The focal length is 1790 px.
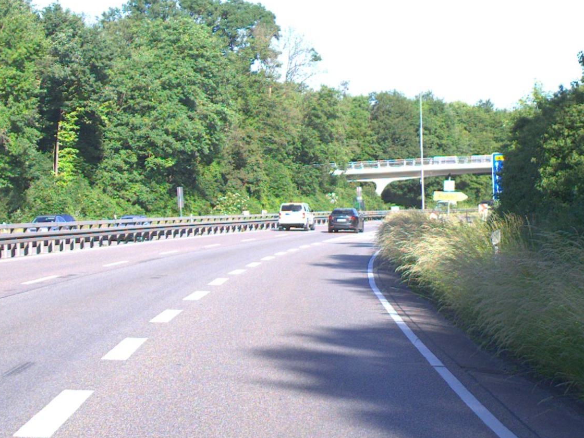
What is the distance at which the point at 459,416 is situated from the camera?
13.6m

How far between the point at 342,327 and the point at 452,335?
1.89 metres

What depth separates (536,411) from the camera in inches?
550

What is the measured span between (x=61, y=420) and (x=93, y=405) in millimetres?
933

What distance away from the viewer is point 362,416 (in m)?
13.4

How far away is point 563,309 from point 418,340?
696cm

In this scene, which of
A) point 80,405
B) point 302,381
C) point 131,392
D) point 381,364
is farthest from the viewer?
point 381,364

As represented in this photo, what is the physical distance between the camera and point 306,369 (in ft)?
57.0

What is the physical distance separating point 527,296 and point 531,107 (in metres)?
54.5

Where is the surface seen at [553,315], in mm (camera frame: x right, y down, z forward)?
(1964, 720, 13462)

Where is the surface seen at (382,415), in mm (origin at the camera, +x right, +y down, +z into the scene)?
(684, 1482, 13550)

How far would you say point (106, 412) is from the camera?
13.4 metres

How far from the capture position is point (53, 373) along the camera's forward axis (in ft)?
54.4

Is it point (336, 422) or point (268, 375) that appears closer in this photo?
point (336, 422)

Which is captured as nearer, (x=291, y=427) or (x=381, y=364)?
(x=291, y=427)

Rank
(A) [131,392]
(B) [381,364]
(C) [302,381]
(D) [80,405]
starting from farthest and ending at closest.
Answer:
(B) [381,364] → (C) [302,381] → (A) [131,392] → (D) [80,405]

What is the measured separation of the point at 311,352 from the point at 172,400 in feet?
16.2

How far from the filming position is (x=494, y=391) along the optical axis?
1550 cm

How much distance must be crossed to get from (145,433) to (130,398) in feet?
6.85

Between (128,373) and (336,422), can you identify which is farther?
(128,373)

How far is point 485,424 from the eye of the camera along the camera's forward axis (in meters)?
13.1

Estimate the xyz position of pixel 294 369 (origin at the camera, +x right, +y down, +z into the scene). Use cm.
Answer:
(2, 146, 1740)

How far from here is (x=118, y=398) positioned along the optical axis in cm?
1441
